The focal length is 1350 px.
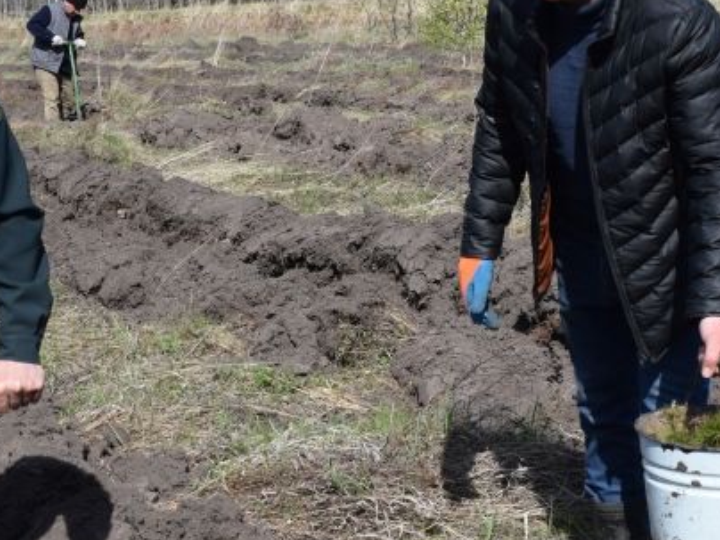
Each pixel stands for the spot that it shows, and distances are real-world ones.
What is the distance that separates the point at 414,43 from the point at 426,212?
1805 centimetres

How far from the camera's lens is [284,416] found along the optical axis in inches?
218

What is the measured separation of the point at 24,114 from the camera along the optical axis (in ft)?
56.6

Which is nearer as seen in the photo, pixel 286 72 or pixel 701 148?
pixel 701 148

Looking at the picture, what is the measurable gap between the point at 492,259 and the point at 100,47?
32.3 m

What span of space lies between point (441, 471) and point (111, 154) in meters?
7.96

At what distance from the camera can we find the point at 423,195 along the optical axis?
973 centimetres

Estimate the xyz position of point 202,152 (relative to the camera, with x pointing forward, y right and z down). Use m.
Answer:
(12.03, -1.40, -1.05)

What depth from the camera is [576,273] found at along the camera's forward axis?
12.5ft

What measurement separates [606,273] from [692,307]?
33cm

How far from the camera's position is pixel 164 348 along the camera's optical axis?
21.9ft

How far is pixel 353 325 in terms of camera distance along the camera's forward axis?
6.66 m

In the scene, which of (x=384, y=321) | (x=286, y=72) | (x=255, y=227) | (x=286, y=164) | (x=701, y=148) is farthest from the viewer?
(x=286, y=72)

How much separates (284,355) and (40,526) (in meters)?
2.26

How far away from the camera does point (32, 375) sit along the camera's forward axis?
3.07 m

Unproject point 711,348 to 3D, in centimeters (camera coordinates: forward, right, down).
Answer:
(338, 84, 19)

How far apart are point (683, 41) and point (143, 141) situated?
34.2ft

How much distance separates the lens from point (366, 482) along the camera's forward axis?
480 cm

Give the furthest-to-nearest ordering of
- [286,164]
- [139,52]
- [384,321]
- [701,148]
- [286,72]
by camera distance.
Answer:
[139,52] > [286,72] > [286,164] > [384,321] > [701,148]

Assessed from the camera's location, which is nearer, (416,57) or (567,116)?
(567,116)

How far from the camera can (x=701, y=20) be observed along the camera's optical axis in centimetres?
337

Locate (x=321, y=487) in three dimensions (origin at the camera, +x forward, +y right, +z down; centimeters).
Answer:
(479, -13, 77)
